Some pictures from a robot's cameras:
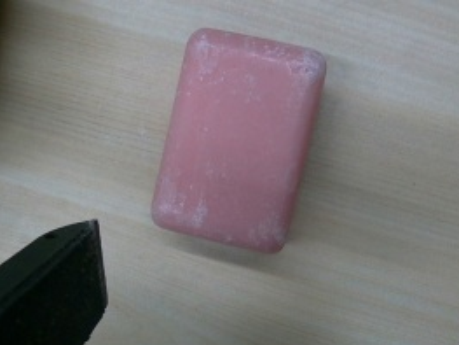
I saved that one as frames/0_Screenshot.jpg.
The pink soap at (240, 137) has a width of 0.05 meters.
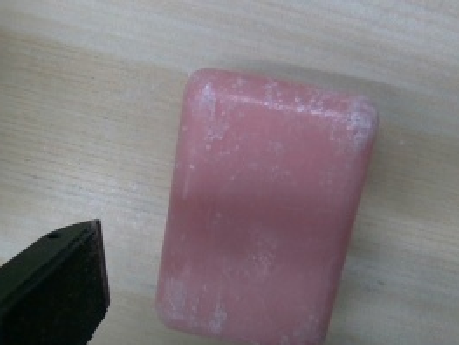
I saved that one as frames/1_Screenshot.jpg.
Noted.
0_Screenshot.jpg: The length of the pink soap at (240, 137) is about 0.07 meters.
